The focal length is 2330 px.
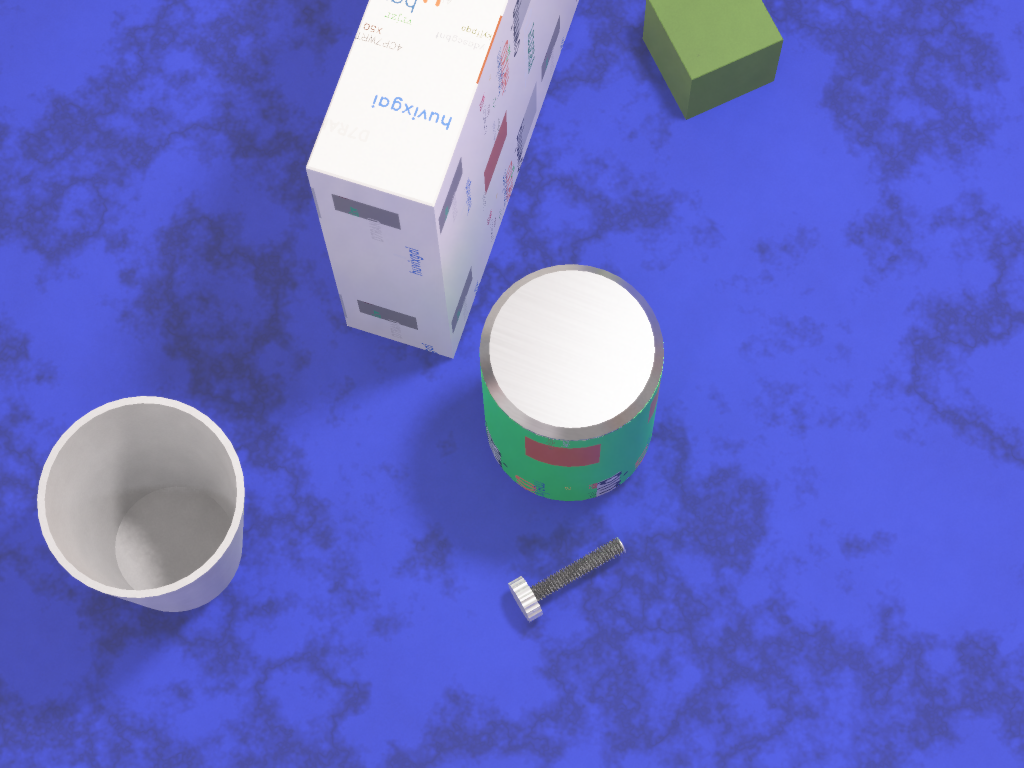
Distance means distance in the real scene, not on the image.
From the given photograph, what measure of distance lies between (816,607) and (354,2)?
0.355 m

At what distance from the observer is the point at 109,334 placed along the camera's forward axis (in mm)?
1051

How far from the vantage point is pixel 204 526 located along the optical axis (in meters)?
1.021

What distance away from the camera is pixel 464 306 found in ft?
3.374

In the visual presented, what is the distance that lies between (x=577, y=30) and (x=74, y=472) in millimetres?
320

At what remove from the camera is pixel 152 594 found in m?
0.922

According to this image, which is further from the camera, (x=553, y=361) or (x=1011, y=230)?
(x=1011, y=230)

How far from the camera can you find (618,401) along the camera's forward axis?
92.4cm

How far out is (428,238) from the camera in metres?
0.899

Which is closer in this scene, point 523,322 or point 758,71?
point 523,322

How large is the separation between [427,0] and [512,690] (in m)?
0.303

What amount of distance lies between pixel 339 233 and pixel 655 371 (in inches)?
5.41

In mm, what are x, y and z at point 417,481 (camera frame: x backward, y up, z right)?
(-1029, -43, -42)

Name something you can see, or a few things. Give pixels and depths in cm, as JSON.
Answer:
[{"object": "bolt", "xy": [561, 578], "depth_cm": 100.4}]

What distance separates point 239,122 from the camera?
108.0 centimetres

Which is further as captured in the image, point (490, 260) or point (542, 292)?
point (490, 260)

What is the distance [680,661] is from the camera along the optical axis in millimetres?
1005

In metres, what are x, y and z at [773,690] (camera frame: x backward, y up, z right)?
(-1.001, -0.132, 0.112)
